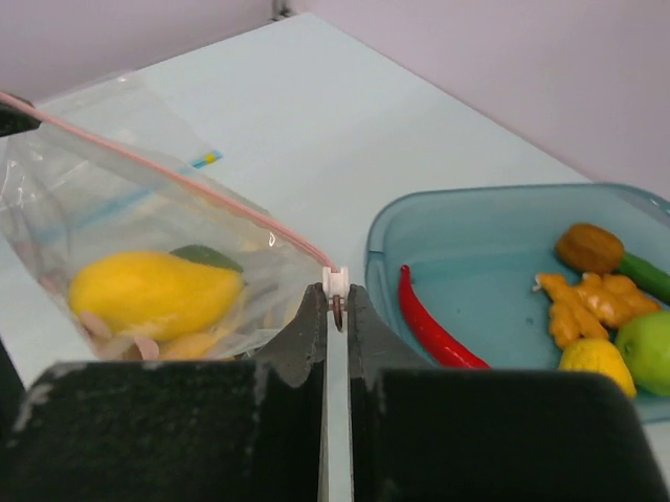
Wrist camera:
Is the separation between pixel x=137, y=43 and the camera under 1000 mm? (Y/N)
Y
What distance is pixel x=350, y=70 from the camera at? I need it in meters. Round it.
about 0.70 m
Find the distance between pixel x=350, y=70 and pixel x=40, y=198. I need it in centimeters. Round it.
about 50 cm
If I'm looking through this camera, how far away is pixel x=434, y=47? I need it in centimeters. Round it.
about 67 cm
